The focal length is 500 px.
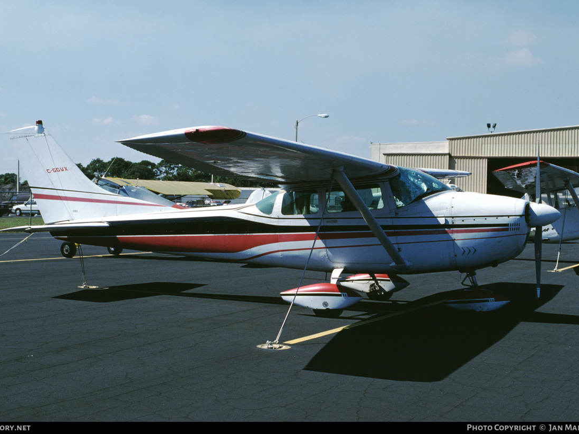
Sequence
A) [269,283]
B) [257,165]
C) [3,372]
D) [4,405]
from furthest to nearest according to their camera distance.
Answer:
1. [269,283]
2. [257,165]
3. [3,372]
4. [4,405]

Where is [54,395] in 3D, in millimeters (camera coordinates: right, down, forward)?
(-1933, 1468, 4065)

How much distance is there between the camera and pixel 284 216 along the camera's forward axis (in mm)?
8125

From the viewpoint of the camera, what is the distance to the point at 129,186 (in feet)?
40.9

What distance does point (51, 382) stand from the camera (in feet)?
14.4

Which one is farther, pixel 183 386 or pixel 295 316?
pixel 295 316

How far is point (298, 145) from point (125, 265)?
9540 mm

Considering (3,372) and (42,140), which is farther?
(42,140)

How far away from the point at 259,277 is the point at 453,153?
104ft

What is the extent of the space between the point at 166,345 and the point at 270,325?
5.28 feet

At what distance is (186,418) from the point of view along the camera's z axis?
142 inches

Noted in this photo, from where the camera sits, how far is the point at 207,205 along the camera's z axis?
4725 cm

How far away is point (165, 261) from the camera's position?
50.1 ft

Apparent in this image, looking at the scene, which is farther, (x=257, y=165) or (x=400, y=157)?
(x=400, y=157)

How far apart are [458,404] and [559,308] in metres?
5.08

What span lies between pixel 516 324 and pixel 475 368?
243cm

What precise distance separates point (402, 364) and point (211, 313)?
11.3 feet

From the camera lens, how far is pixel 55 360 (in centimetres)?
509

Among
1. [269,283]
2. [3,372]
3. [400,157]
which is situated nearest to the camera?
[3,372]

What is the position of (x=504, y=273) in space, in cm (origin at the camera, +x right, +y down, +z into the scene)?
(549, 145, 1274)

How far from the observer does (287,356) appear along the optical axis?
5.34m

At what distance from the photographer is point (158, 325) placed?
675 centimetres

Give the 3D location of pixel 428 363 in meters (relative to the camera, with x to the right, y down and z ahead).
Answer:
(1.42, 1.50, 5.08)
